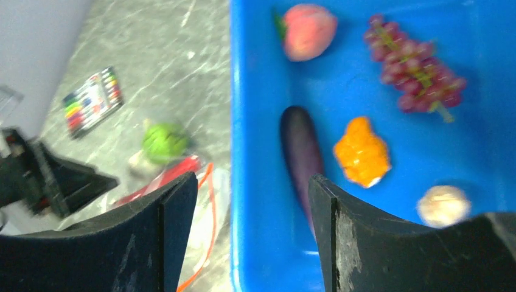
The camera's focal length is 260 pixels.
What would the camera-frame (x right, y down, z forward) coordinates of the bulb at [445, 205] be, in inches, if you shifted the origin to the gripper's fingertips?
Answer: (7.9, 1.8, 5.1)
What would the camera-frame (x right, y down, z forward) coordinates of the eggplant be, in inches, if you shifted the origin to the gripper's fingertips?
Answer: (2.2, -0.4, 7.3)
